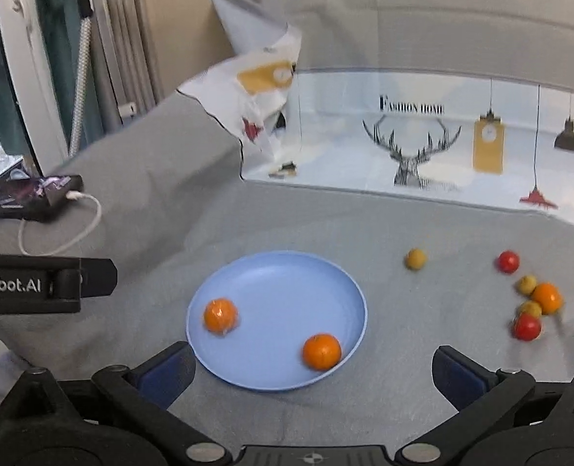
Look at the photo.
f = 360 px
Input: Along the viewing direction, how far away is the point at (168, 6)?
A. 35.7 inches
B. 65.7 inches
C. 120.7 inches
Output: A
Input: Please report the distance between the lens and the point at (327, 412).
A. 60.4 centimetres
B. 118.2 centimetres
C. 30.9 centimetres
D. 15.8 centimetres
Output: C
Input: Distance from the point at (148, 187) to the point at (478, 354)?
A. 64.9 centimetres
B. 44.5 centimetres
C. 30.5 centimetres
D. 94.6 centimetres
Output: B
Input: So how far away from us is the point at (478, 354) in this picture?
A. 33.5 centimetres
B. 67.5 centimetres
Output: A
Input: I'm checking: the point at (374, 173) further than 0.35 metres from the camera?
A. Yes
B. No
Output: A
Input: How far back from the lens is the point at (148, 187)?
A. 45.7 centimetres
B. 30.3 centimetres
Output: A
